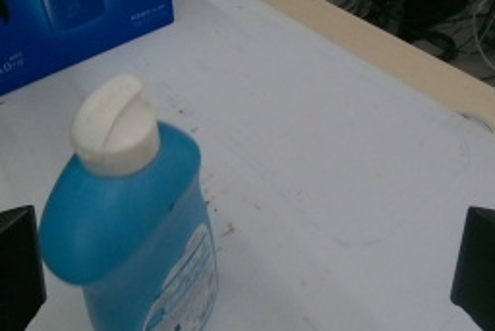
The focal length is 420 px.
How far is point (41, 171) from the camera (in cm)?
40.1
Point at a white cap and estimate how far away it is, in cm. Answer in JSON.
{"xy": [116, 140], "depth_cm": 16.5}
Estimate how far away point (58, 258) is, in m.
0.17
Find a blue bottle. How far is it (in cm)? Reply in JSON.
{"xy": [128, 242], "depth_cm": 17.3}
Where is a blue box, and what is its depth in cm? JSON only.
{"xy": [35, 16], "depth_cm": 44.0}
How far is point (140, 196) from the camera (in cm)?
17.5
